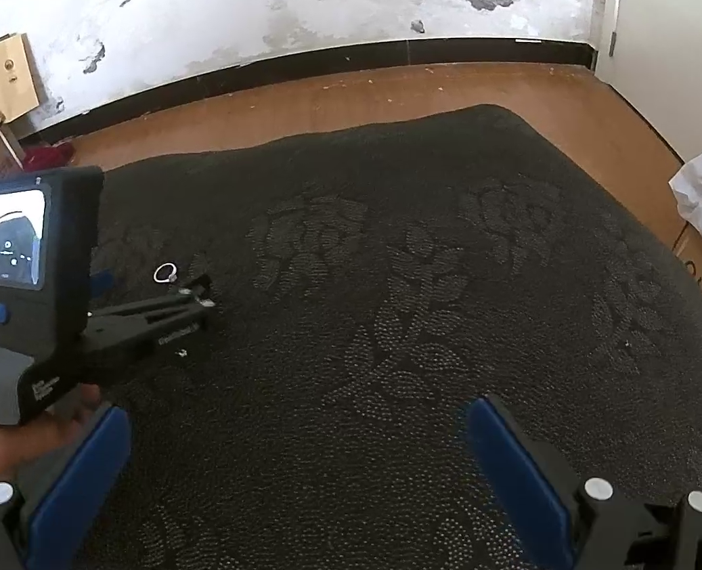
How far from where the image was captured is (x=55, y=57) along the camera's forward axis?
111.0 cm

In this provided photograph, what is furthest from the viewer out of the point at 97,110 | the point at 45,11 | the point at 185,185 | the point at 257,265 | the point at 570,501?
the point at 97,110

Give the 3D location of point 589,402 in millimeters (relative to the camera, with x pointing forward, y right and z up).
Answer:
(207, 141, -67)

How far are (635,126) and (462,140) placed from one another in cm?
123.1

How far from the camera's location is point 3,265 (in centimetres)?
13.9

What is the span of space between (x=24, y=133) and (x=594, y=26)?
8.023ft

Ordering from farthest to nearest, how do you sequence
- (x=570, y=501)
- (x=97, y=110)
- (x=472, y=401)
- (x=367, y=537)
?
(x=97, y=110)
(x=472, y=401)
(x=367, y=537)
(x=570, y=501)

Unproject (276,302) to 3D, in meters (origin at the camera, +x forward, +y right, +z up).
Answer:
(0.269, -0.049, -0.011)

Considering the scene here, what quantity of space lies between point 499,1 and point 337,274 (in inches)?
57.99

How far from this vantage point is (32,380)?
12.2 centimetres

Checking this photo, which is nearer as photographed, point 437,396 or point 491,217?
point 437,396

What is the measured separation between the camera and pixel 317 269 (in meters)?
0.283

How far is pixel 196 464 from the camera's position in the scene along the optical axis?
20.6cm

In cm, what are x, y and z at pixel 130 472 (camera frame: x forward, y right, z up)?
(20.2, -12.8, -11.2)

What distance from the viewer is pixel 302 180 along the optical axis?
343 millimetres

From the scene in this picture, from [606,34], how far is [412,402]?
1682 millimetres

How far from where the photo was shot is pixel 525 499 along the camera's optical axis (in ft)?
0.252

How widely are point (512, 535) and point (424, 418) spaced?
0.082 metres

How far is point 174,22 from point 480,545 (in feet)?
5.165

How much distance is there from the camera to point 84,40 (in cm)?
109.4

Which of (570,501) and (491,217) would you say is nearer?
(570,501)

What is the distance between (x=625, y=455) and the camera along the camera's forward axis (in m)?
0.183

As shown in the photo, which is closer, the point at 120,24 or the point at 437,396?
the point at 437,396
